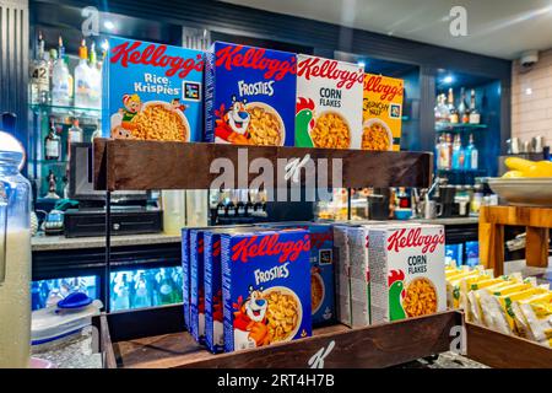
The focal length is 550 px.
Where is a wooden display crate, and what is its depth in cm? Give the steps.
Position in the image: (331, 340)
Endpoints: (103, 343), (449, 343)
Apparent size = 449 − 103 = 346 px
Real size ≈ 43.5 cm
Distance from the camera = focal length × real size ÷ apparent size = 550 × 43.5 ÷ 346 = 69.1 cm
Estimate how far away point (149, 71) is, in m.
0.65
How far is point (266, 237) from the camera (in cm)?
65.1
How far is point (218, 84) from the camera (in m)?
0.66
